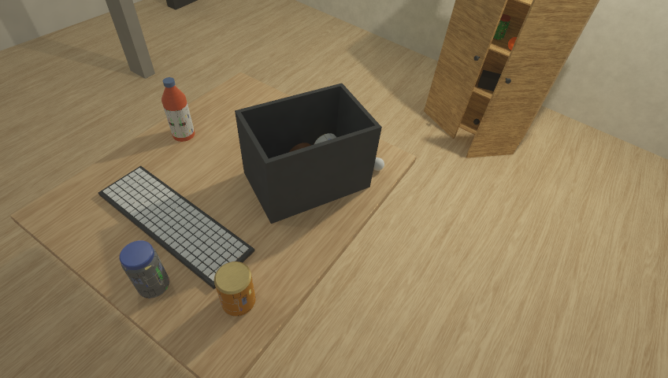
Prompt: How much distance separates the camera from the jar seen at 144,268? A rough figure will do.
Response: about 80 centimeters

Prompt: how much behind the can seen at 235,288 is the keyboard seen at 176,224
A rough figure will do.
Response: about 21 centimeters

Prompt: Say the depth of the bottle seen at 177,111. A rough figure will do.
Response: about 113 centimeters

